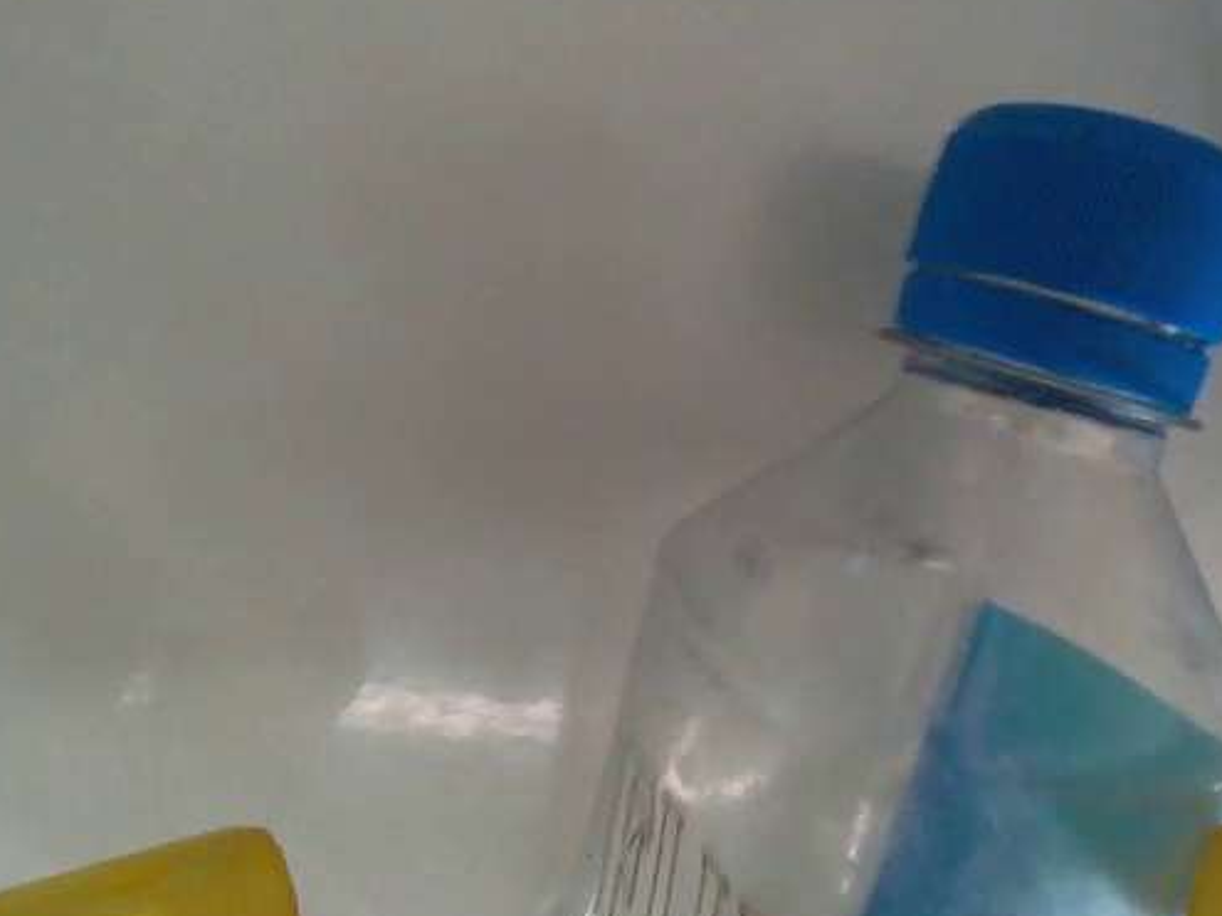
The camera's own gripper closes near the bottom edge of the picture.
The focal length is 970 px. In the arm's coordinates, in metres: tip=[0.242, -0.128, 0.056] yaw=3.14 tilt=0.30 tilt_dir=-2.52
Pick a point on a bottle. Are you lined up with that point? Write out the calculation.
Bottle: at (936, 734)
Going straight down, the gripper lands at: (738, 878)
Gap right in the picture ~ 0.015 m
Gap up in the picture ~ 0.018 m
Picture right, in the arm's axes = (cos(yaw), sin(yaw)) = (cos(3.14), sin(3.14)) = (-1.000, 0.002)
Picture up, in the arm's axes = (-sin(yaw), cos(yaw)) = (-0.002, -1.000)
Move = gap right * picture right + gap up * picture up = 0.015 * (-1.000, 0.002) + 0.018 * (-0.002, -1.000) = (-0.015, -0.018) m
Target = tip + move = (0.242, -0.128) + (-0.015, -0.018) = (0.227, -0.146) m
Length of the move = sqrt((-0.015)**2 + (-0.018)**2) = 0.023 m
Lined up (within 0.02 m)? 0.023 >= 0.02, so no
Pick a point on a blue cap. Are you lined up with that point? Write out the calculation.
Blue cap: at (1084, 240)
Going straight down, the gripper lands at: (738, 878)
Gap right in the picture ~ 0.027 m
Gap up in the picture ~ 0.058 m
Picture right, in the arm's axes = (cos(yaw), sin(yaw)) = (cos(3.14), sin(3.14)) = (-1.000, 0.002)
Picture up, in the arm's axes = (-sin(yaw), cos(yaw)) = (-0.002, -1.000)
Move = gap right * picture right + gap up * picture up = 0.027 * (-1.000, 0.002) + 0.058 * (-0.002, -1.000) = (-0.027, -0.058) m
Target = tip + move = (0.242, -0.128) + (-0.027, -0.058) = (0.215, -0.186) m
Length of the move = sqrt((-0.027)**2 + (-0.058)**2) = 0.064 m
Lined up (within 0.02 m)? 0.064 >= 0.02, so no
